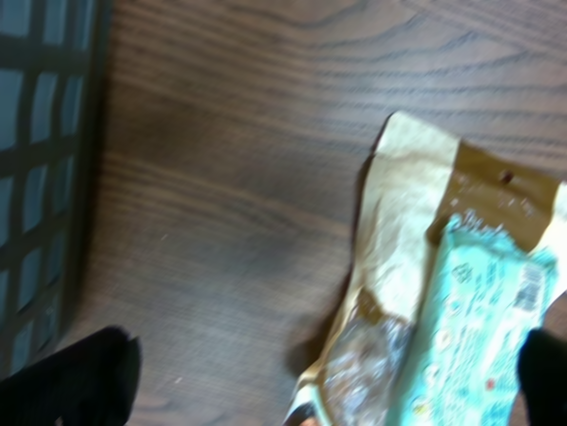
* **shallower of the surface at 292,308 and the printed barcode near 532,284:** the printed barcode near 532,284
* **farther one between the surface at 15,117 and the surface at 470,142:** the surface at 470,142
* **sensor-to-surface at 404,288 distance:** 8.2 in
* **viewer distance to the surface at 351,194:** 9.1 in
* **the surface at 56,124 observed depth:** 6.5 in
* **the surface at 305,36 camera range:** 8.2 in
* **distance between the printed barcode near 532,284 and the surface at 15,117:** 9.8 in
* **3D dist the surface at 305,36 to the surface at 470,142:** 4.4 in
